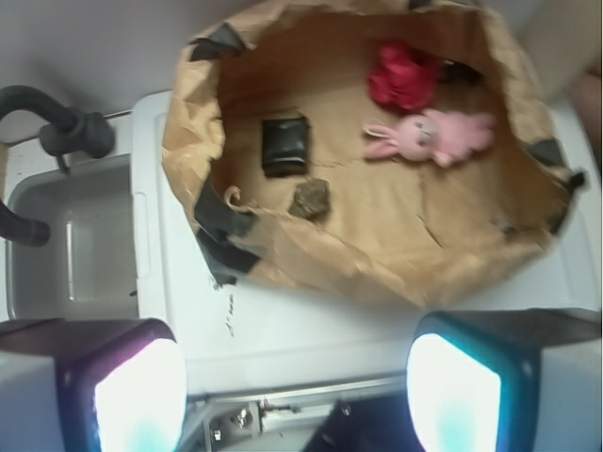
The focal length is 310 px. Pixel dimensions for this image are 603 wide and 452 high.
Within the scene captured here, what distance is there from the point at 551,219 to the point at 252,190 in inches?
8.80

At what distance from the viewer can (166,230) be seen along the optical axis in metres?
0.296

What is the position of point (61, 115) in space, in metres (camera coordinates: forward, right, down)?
(0.275, -0.210, -0.108)

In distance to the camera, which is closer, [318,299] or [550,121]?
[550,121]

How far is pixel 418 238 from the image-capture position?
0.274m

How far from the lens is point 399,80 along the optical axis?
9.82 inches

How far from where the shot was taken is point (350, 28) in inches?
9.73

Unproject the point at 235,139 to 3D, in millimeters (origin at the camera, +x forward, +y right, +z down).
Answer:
(304, -50, -89)

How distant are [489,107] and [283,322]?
26.3cm

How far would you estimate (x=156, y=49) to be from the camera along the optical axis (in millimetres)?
267

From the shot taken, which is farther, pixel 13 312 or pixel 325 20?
pixel 13 312

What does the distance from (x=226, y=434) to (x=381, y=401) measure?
13.4cm

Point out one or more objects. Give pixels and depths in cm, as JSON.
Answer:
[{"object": "white table", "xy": [311, 324], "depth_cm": 26.8}, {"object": "black box", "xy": [285, 145], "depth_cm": 27.1}, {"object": "rock", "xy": [309, 198], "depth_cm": 25.6}]

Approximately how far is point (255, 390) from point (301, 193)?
0.173 meters

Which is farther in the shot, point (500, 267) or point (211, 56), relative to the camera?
point (211, 56)

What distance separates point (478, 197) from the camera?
0.273 metres

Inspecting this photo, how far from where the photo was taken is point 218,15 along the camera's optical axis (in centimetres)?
24.1

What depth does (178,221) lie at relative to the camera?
0.296m
